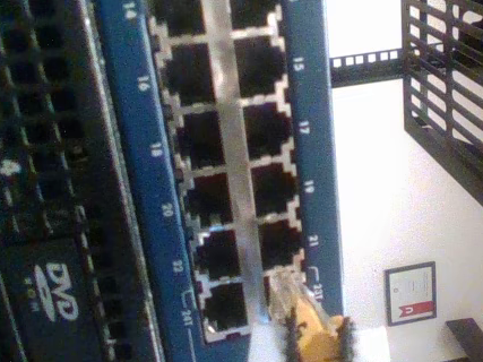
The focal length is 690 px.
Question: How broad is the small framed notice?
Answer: Just about 0.30 m.

